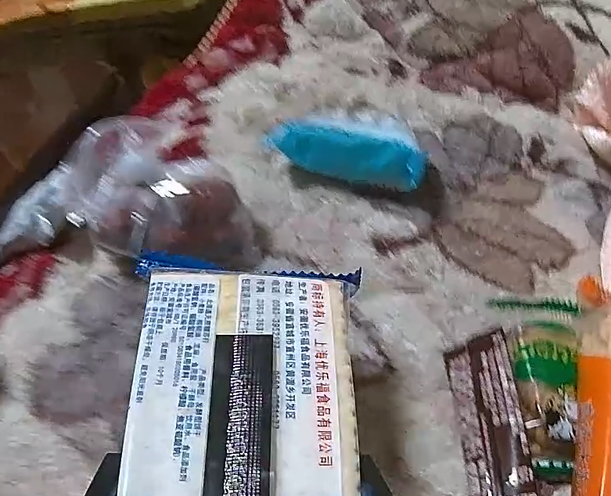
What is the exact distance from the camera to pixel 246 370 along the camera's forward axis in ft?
0.364

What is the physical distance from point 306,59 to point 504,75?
0.149 meters

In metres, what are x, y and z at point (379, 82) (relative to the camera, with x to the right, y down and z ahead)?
(0.050, -0.110, 0.303)

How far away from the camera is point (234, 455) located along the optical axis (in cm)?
9.6

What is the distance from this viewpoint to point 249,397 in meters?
0.106

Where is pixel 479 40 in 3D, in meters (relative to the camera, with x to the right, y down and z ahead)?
(0.133, -0.161, 0.324)

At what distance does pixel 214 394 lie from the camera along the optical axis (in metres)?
0.106

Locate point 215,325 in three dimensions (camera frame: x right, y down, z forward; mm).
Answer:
(-23, 20, 120)

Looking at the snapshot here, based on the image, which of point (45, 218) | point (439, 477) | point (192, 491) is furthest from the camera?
point (45, 218)

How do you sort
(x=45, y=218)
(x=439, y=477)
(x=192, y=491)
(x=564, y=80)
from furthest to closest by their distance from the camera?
(x=564, y=80)
(x=45, y=218)
(x=439, y=477)
(x=192, y=491)

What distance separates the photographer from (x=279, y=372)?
0.367 ft

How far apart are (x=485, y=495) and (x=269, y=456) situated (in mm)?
78

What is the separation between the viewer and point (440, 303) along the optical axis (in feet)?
0.629

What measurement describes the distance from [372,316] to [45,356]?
130mm

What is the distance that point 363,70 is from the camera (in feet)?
1.138

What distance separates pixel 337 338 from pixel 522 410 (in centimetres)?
7.4

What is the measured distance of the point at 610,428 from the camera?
0.117 metres

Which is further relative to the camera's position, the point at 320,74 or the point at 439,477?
the point at 320,74

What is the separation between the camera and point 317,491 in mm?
92

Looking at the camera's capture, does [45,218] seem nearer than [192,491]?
No

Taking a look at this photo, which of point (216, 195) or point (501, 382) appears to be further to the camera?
point (216, 195)

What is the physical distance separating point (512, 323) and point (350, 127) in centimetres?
11.5

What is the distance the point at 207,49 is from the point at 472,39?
0.213 meters
